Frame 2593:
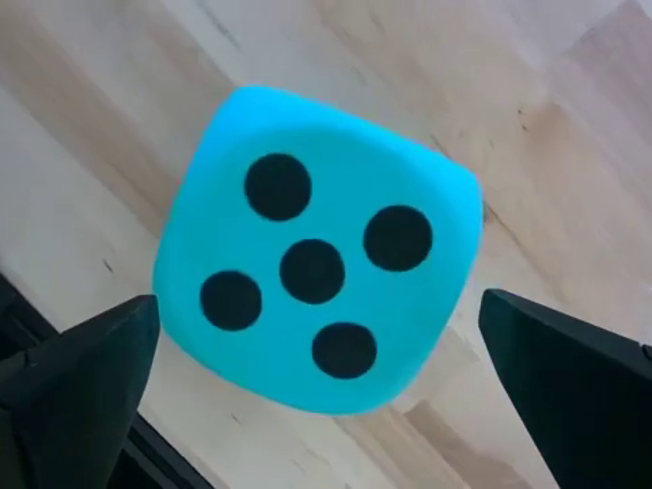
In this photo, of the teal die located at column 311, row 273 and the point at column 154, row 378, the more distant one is the point at column 154, row 378.
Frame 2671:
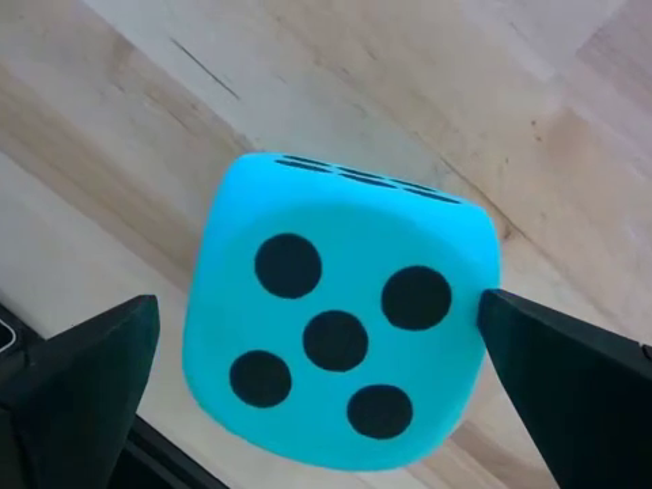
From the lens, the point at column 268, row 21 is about 17.4 cm away.
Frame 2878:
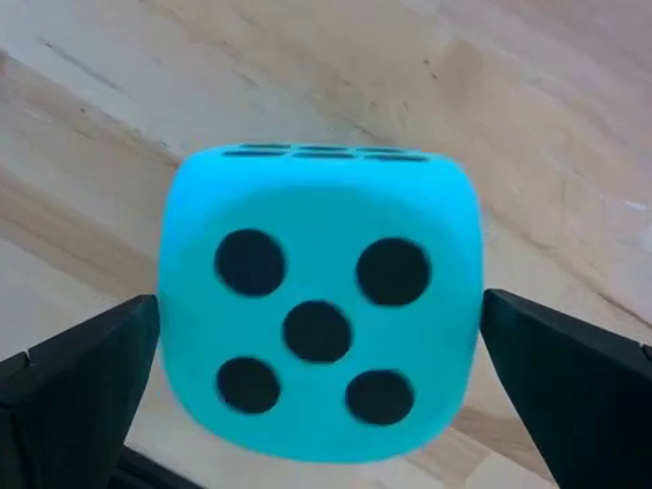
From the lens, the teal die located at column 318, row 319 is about 10.8 cm away.
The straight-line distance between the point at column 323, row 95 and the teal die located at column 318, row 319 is 9.6 cm.
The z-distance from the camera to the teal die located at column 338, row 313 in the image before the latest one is 11.6 cm.
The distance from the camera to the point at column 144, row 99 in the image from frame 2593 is 18.5 cm.
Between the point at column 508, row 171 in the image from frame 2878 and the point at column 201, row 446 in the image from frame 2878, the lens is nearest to the point at column 508, row 171 in the image from frame 2878.
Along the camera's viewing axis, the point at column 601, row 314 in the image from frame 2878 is 19.0 cm out.
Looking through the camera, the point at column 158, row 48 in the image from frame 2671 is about 17.8 cm away.
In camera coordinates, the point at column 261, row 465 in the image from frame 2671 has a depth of 22.0 cm.
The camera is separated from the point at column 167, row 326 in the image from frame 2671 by 20.6 cm.
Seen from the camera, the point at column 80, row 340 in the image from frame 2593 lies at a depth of 7.7 cm.
